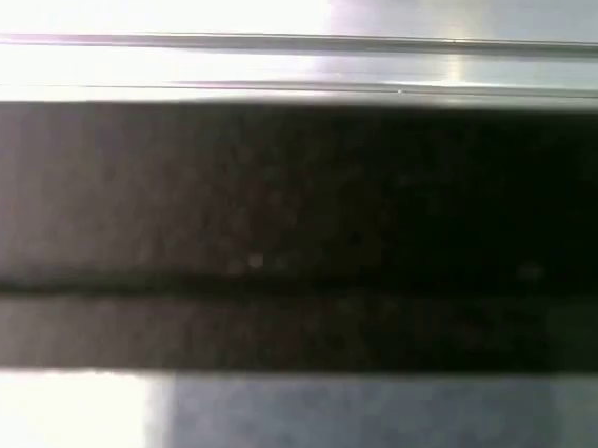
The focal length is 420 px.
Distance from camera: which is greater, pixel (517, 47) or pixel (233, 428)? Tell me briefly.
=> Probably pixel (517, 47).
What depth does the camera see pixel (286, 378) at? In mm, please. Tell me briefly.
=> 182 millimetres.
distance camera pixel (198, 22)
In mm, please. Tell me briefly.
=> I'd say 202 millimetres.
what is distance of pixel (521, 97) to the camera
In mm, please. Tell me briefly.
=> Around 201 millimetres.
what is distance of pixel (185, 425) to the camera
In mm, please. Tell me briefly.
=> 176 millimetres.
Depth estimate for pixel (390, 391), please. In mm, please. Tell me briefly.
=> 181 millimetres or so.
